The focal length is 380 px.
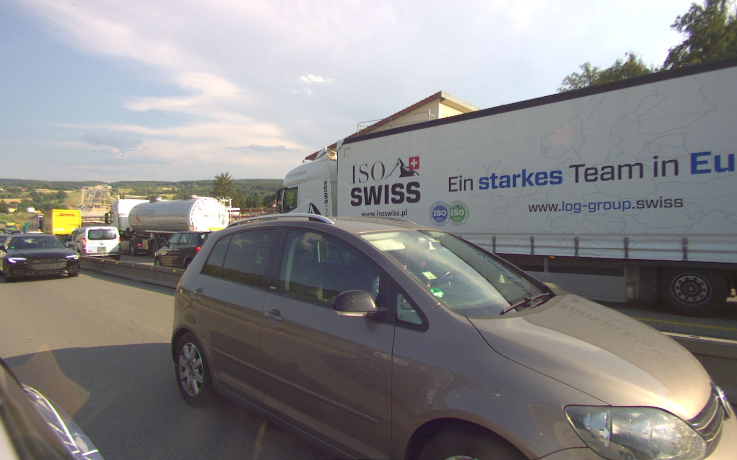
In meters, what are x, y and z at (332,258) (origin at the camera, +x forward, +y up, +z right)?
(3.30, -0.25, -0.26)

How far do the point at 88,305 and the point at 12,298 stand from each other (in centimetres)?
260

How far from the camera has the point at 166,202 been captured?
866 inches

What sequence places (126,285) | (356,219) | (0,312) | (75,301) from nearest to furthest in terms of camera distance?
(356,219) < (0,312) < (75,301) < (126,285)

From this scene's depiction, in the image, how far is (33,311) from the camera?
23.8ft

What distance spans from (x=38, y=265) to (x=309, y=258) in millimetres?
13031

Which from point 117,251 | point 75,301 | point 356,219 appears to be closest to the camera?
point 356,219

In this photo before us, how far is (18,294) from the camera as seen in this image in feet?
31.4

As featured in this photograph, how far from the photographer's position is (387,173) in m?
10.1

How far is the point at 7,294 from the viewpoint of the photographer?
940cm

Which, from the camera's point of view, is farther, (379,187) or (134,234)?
(134,234)

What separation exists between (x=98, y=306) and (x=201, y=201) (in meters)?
12.0

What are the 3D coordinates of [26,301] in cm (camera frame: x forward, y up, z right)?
(842, -156, -739)

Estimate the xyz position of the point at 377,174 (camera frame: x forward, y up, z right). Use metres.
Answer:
(10.29, 1.42, 0.40)

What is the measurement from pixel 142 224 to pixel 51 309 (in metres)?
16.9

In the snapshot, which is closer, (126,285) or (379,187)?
(379,187)

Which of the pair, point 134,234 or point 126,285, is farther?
point 134,234

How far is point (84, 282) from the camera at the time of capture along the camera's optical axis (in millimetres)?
11517

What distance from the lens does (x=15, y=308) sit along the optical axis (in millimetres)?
7644

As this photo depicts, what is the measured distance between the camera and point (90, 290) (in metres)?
10.1

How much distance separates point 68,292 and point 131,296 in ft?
6.77

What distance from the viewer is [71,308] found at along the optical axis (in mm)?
7611

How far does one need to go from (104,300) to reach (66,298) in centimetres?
115
